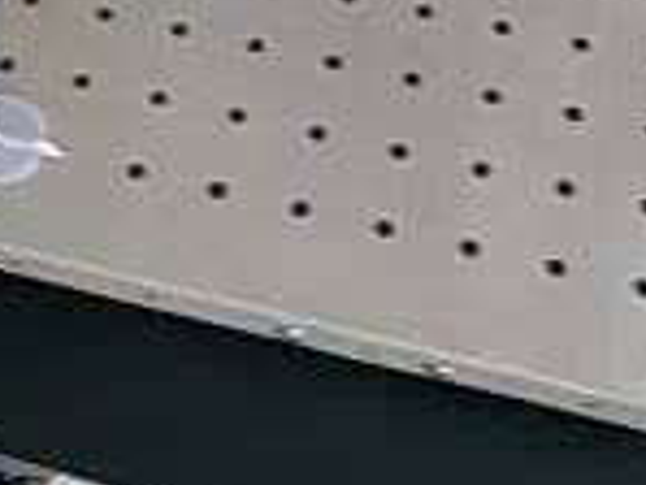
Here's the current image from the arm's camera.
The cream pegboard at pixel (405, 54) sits 34.6cm from the camera.
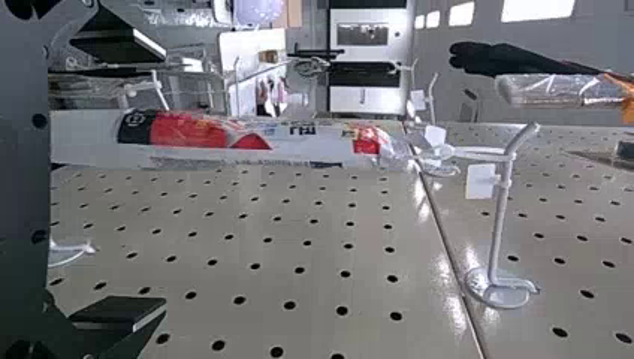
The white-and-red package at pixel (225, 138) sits 15.1cm from the camera.
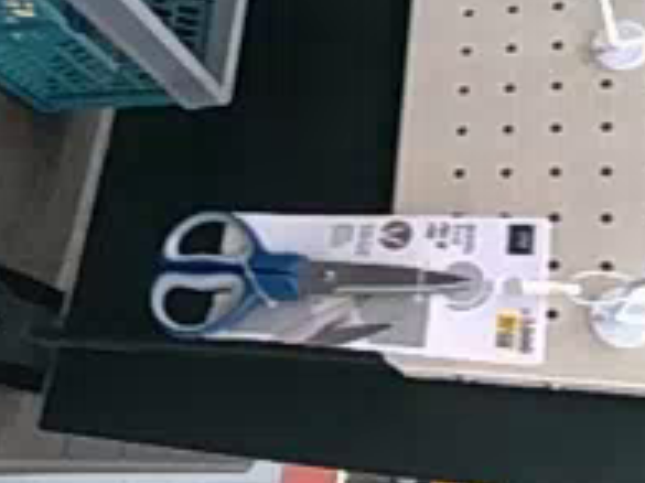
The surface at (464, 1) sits 48.7cm from the camera.
